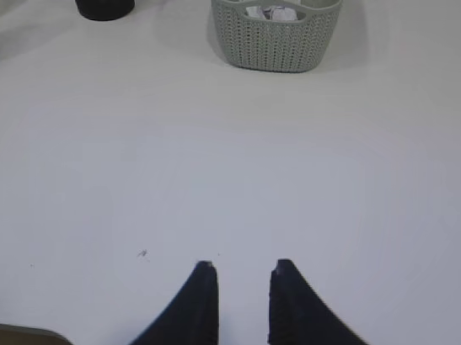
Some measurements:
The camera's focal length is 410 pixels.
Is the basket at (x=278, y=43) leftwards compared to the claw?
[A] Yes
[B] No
B
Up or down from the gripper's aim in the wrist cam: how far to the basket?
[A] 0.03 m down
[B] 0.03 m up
B
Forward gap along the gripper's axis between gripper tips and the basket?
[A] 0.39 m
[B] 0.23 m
A
